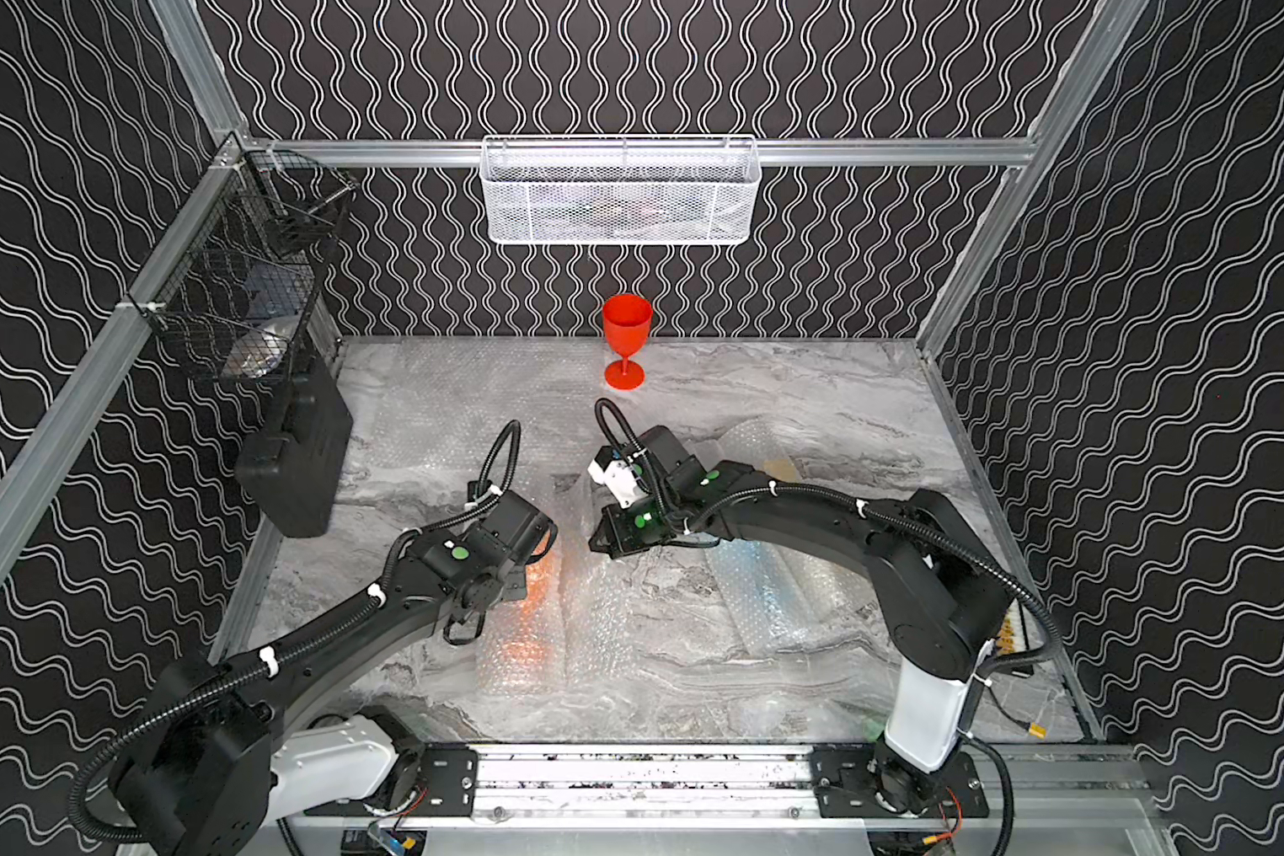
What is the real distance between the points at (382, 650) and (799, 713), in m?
0.568
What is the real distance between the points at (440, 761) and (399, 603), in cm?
36.7
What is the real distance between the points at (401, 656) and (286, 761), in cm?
35.7
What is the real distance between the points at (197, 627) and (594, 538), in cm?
56.9
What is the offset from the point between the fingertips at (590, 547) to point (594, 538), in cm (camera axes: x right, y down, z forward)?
0.6, -1.6, -1.7
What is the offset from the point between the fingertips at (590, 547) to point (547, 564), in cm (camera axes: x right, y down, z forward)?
-5.9, 1.9, -2.5
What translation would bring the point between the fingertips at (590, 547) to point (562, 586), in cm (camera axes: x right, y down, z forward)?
-3.9, 5.4, -0.6
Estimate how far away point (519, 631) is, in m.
0.799
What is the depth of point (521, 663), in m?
0.775
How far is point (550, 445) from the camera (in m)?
1.067
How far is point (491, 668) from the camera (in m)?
0.772
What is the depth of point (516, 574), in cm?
76.6
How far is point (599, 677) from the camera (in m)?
0.801
